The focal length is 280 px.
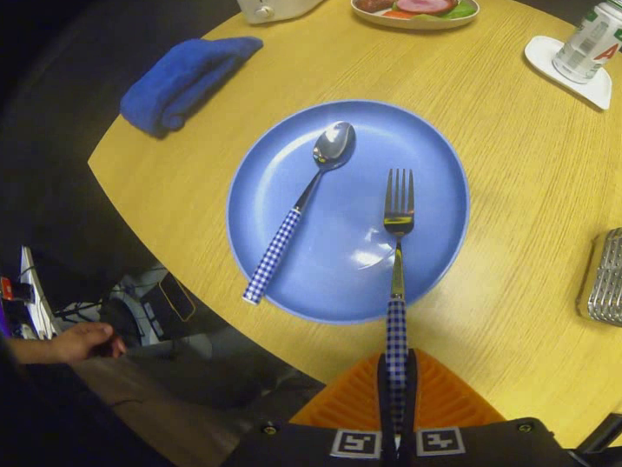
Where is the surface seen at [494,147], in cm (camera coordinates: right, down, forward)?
(17.9, -10.5, 23.3)

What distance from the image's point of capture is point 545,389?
0.577 ft

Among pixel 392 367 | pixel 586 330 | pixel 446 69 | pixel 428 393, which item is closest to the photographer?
pixel 428 393

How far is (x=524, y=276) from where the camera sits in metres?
0.206

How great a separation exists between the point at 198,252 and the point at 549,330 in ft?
1.201

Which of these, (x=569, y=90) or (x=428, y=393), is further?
(x=569, y=90)

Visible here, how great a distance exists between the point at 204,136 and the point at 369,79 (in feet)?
0.664

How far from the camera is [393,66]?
0.902 ft

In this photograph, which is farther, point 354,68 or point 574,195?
point 354,68

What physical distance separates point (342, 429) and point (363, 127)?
0.263 m

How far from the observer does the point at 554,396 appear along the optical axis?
0.170 metres

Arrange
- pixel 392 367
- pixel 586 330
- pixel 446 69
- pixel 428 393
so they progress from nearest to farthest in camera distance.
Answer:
pixel 428 393
pixel 392 367
pixel 586 330
pixel 446 69

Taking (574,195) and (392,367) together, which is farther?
(574,195)

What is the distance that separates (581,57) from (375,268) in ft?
1.270

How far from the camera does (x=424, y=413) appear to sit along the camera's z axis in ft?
0.246

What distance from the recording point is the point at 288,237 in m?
0.234

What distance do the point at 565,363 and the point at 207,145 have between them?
48.1 centimetres

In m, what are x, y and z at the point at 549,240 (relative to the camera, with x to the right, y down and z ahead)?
(0.227, 0.006, 0.205)

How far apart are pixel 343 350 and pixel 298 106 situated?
0.934 feet

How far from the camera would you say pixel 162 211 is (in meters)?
0.301

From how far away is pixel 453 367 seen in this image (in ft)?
0.682

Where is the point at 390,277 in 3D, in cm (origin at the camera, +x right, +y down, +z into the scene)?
(6.3, 4.1, 22.0)

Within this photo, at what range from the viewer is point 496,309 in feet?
0.682
